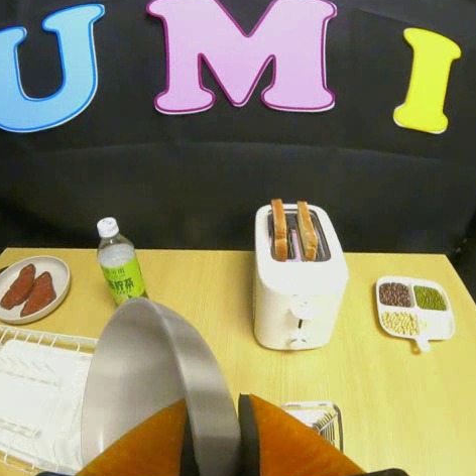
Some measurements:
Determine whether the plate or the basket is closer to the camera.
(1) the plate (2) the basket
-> 1
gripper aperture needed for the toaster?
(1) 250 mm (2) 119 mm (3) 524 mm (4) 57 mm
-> 2
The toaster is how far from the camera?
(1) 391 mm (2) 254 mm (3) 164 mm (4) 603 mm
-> 1
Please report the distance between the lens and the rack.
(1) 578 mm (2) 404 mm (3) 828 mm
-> 2
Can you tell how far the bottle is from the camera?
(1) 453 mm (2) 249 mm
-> 1
